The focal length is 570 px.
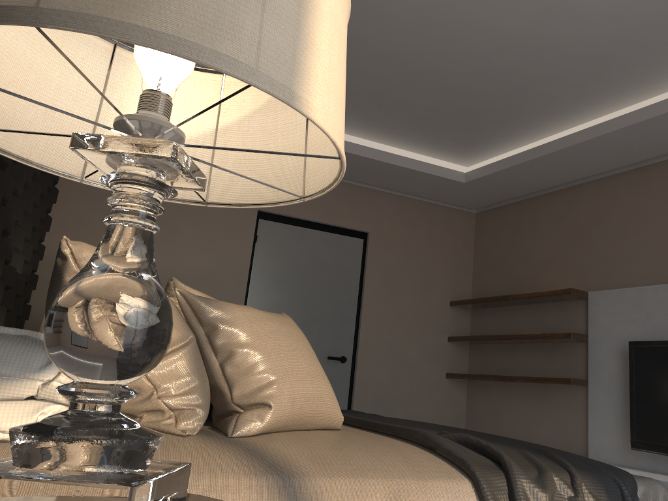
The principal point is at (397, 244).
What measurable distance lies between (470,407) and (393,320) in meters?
1.06

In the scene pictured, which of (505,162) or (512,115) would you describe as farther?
(505,162)

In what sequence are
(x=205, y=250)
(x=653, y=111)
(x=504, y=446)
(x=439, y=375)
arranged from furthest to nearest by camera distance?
(x=439, y=375)
(x=205, y=250)
(x=653, y=111)
(x=504, y=446)

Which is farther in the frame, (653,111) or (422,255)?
(422,255)

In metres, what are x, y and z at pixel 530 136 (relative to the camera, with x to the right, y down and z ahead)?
(1.01, -0.82, 4.33)

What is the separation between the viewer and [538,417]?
14.9 ft

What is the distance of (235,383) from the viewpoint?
1511 mm

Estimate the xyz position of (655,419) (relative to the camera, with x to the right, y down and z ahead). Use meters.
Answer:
(1.61, 1.09, 3.59)

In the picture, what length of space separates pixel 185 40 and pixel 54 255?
4168 millimetres

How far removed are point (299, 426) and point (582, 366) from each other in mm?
3168

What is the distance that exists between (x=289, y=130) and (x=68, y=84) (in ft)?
1.03

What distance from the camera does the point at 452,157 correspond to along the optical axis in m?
4.82

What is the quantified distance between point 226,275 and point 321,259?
0.81 m

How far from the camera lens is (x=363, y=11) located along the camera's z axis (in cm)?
304

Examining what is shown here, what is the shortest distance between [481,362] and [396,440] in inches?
141

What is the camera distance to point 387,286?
5.08m

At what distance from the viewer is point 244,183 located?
35.1 inches

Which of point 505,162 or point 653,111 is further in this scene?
point 505,162

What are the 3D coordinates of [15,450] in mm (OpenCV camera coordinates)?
(-359, 194, 540)

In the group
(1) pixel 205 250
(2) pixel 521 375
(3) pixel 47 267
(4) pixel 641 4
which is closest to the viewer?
(4) pixel 641 4

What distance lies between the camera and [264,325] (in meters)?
1.65

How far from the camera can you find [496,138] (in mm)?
4403

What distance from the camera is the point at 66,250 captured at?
1.34 meters
